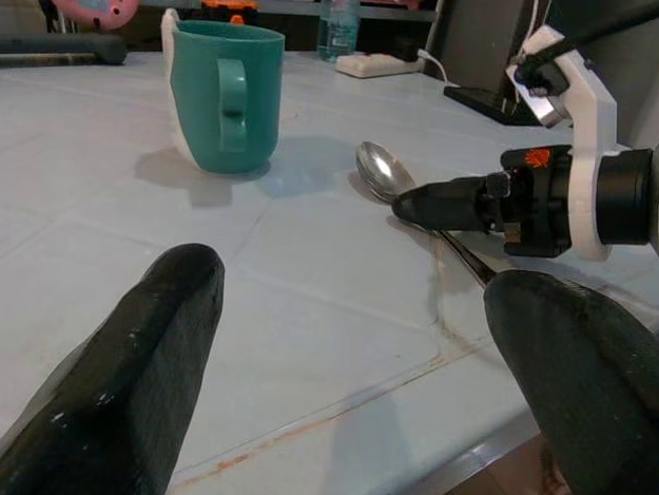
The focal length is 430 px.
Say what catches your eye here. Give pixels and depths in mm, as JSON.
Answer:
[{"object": "mug", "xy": [225, 95], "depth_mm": 262}, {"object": "spoon", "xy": [382, 168], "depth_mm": 320}]

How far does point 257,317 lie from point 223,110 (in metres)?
0.140

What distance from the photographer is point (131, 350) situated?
6.0 centimetres

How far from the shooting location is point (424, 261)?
255 mm

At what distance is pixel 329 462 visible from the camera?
14.6cm

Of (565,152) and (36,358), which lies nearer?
(36,358)

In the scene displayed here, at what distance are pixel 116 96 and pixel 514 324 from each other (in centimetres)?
49.5

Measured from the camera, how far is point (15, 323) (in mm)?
179

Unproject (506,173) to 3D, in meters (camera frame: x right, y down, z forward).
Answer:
(0.094, -0.039, 0.227)

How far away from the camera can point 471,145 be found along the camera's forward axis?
45.9 centimetres

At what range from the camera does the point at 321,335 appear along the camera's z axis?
196 mm

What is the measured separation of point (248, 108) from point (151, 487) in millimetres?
253

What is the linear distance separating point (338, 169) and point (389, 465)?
253 millimetres

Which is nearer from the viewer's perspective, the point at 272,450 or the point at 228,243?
the point at 272,450

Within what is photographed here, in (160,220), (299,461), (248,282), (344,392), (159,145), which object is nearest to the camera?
(299,461)

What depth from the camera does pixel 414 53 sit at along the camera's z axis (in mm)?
767

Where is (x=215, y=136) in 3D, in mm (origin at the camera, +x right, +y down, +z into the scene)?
(-76, -74, 286)

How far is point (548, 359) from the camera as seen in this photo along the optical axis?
7.8 cm
